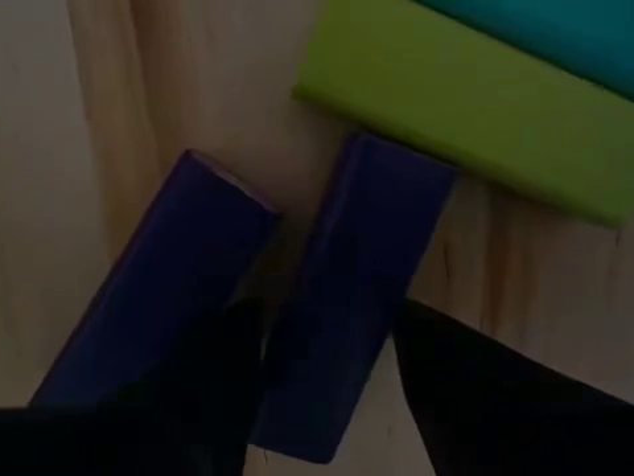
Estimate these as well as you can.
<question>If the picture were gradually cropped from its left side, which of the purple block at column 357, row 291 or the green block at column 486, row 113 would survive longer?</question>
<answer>the green block</answer>
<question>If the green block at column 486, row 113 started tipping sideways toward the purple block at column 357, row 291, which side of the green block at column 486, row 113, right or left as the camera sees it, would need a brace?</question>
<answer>left</answer>
